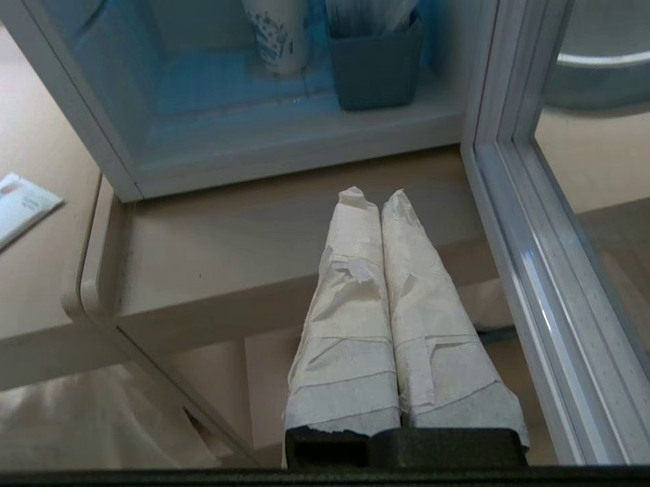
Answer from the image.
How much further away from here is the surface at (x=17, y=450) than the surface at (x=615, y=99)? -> ~26.4 cm
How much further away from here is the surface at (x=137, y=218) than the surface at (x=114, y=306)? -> ~6.0 cm
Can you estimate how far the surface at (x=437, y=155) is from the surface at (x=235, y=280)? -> ~24.2 cm
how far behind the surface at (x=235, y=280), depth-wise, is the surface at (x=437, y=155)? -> ~6.9 cm
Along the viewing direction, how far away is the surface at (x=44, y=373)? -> ~44.3 cm
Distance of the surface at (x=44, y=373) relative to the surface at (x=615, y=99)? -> ~67.0 cm
